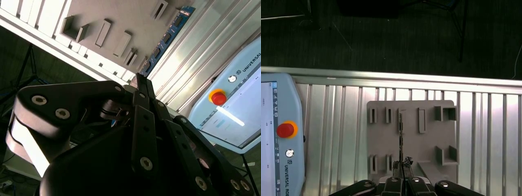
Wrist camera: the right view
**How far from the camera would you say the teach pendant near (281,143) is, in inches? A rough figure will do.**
It's about 13 inches away.

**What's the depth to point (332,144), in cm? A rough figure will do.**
37 centimeters.

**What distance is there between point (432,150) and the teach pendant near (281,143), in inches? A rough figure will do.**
It comes to 13 inches.

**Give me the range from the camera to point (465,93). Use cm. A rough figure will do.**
39 centimeters, roughly.

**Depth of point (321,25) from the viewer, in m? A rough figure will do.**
I'd estimate 1.17 meters.

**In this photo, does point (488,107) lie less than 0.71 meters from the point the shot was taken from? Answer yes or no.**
Yes.

